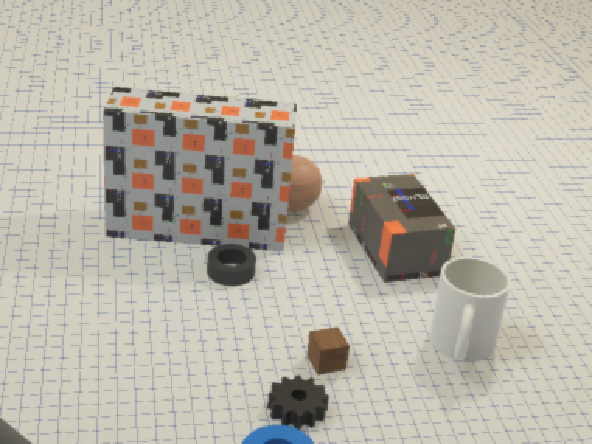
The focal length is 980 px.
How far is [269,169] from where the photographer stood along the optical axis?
1.034m

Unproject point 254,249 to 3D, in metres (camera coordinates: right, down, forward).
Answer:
(-0.046, 0.030, 1.088)

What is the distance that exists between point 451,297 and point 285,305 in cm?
17.8

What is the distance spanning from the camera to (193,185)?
3.436 feet

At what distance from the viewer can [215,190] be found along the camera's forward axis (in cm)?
104.9

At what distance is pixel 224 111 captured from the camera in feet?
3.367

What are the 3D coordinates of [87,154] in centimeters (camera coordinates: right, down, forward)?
(-26.3, -8.6, 124.1)

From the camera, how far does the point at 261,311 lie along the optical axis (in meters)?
0.994

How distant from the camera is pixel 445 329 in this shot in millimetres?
946

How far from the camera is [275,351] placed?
942 millimetres

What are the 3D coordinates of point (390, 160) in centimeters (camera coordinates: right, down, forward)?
(12.6, -8.2, 129.7)

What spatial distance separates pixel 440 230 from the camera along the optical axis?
1.037 meters

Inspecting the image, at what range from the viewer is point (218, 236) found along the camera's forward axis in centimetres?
108.1
